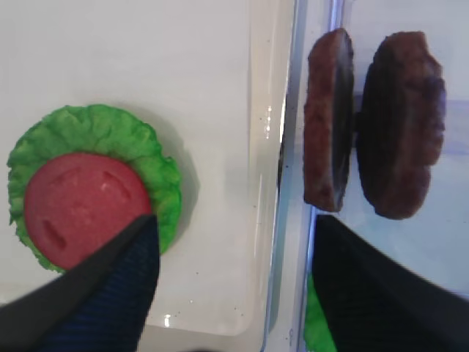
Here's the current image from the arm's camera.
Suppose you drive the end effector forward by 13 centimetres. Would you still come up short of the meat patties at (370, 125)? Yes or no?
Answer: No
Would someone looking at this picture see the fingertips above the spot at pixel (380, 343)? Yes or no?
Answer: Yes
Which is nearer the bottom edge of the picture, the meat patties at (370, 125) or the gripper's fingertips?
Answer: The gripper's fingertips
